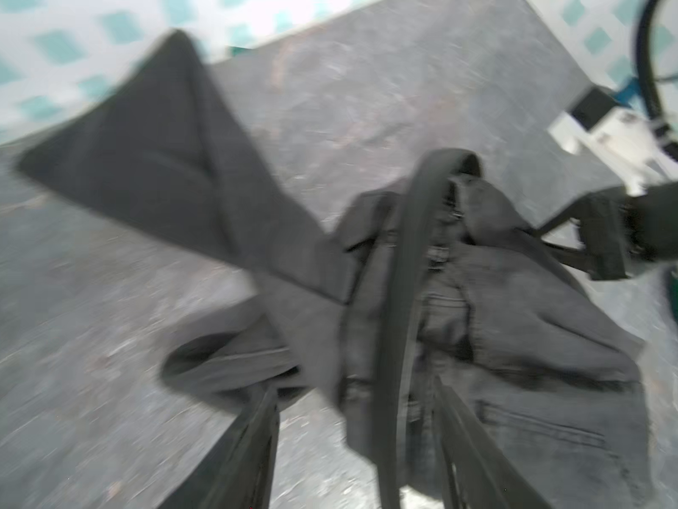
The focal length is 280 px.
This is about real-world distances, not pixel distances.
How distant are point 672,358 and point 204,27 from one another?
657mm

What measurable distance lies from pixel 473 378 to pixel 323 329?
0.402ft

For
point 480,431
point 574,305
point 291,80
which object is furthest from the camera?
point 291,80

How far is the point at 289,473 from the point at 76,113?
41.7cm

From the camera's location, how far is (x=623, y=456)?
202 mm

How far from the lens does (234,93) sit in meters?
0.34

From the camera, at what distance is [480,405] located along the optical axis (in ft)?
0.67

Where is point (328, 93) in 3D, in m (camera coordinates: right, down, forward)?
(-0.013, -0.185, 0.347)

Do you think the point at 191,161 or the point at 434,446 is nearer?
the point at 434,446

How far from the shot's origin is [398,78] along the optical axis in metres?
0.36

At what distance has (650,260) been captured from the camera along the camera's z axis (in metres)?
0.19

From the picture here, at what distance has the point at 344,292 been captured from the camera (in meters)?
0.26

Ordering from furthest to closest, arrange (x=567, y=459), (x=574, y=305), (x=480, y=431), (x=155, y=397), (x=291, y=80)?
(x=291, y=80) > (x=155, y=397) > (x=574, y=305) > (x=567, y=459) > (x=480, y=431)

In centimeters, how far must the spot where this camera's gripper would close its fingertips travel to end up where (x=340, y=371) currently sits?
14.6

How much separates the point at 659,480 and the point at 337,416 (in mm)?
339

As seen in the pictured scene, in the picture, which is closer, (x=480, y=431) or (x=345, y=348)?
(x=480, y=431)

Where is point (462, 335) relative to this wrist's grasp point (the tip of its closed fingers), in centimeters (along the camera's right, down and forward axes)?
(9.8, 1.3, 13.5)

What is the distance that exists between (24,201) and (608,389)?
0.54m

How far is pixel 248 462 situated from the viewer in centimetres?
7.4

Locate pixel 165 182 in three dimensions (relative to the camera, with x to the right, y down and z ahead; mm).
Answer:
(-182, -71, 304)

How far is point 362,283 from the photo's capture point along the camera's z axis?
260 mm

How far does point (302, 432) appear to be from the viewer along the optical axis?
26.7 cm

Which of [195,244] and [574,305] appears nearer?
[574,305]

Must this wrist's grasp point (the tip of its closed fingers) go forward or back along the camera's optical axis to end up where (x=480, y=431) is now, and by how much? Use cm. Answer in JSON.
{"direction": "back", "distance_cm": 2.4}

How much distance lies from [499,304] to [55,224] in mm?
416

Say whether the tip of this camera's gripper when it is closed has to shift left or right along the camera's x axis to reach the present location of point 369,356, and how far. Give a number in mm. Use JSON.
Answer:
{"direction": "right", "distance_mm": 21}

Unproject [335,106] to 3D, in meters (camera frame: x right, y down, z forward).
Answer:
(-0.004, -0.169, 0.344)
